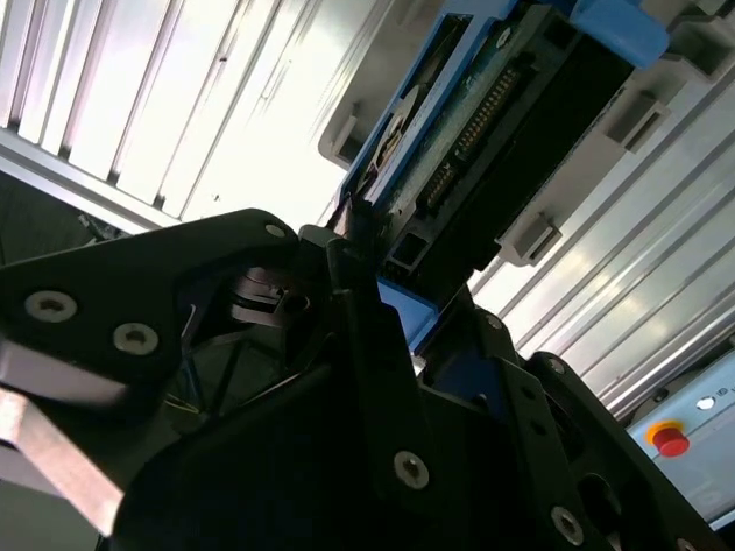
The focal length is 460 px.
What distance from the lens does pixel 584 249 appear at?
40.7 centimetres

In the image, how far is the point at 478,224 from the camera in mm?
121

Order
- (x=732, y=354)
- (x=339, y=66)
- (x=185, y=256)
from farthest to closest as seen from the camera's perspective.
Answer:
(x=732, y=354)
(x=339, y=66)
(x=185, y=256)

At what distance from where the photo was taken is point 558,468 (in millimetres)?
82

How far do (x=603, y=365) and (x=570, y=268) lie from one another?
12.9 centimetres

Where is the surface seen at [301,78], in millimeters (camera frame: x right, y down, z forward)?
(-49, -145, 337)

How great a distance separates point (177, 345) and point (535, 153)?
9.0 centimetres

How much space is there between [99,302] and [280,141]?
31.0 centimetres

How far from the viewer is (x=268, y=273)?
0.355 ft

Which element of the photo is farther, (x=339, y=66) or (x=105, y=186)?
(x=105, y=186)

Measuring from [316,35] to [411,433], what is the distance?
0.32 m

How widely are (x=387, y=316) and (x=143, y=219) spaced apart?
366 millimetres

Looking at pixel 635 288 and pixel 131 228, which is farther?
pixel 635 288

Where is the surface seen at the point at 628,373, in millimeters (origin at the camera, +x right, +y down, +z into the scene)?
(273, 102, 480)

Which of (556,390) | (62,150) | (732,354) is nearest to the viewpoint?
(556,390)

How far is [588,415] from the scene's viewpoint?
109 millimetres

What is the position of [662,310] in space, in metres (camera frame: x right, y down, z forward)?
(0.282, 0.033, 0.438)

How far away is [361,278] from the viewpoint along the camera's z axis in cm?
11.0

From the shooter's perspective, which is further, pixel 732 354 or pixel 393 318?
pixel 732 354

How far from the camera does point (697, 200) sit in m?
0.38

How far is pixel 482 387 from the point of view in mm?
106

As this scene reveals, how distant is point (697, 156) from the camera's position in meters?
0.36

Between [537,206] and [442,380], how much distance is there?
11.38 inches
